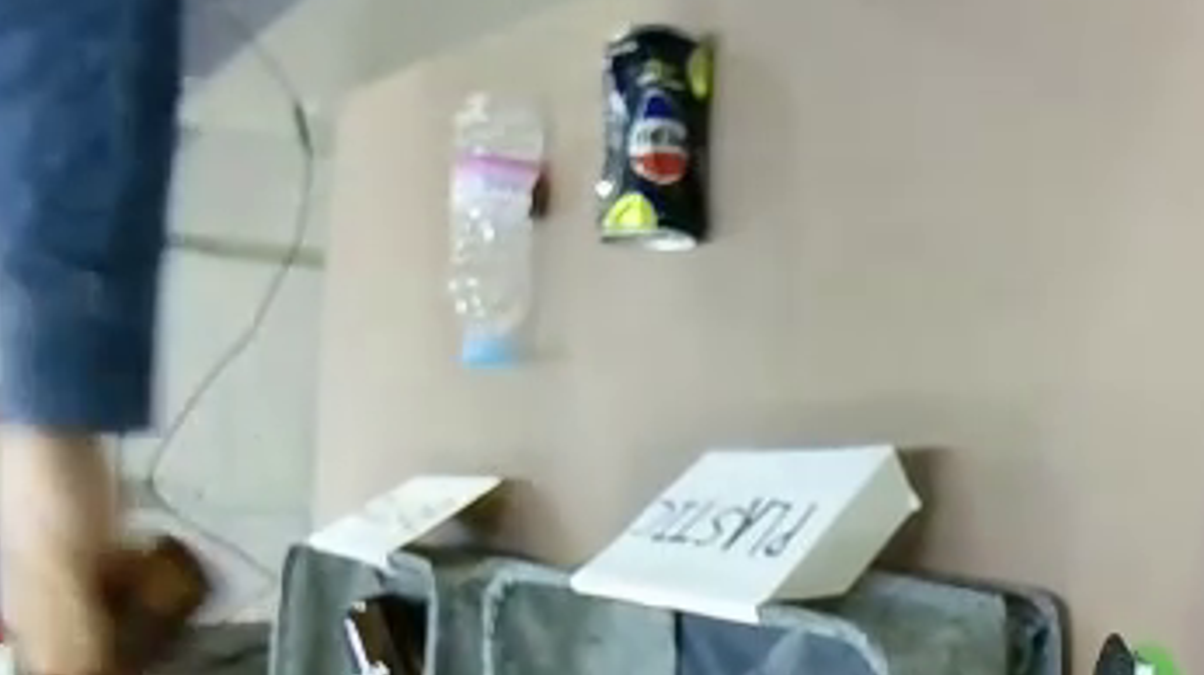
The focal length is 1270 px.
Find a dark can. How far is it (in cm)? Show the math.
Location: (655, 67)
Opposite edges: (652, 248), (659, 26)
Size in pixels = √((659 - 652)² + (248 - 26)²) = 222 px
Actual size ≈ 11.6 cm
Depth = focal length · actual size / size in pixels = 1270 · 11.6 / 222 = 66.4 cm
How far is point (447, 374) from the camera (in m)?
0.885
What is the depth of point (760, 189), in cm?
63.1
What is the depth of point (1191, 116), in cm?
44.1
